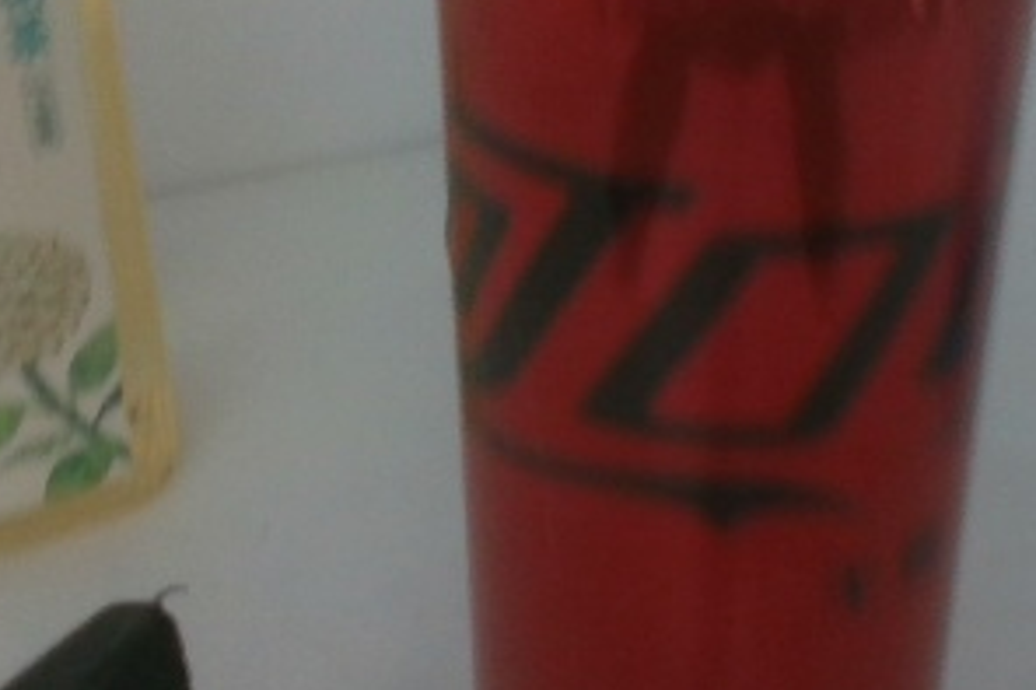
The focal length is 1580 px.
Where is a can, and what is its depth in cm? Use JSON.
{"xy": [743, 302], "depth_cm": 15.0}
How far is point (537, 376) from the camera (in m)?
0.157
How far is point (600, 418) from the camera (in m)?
0.156
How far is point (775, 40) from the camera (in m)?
0.142
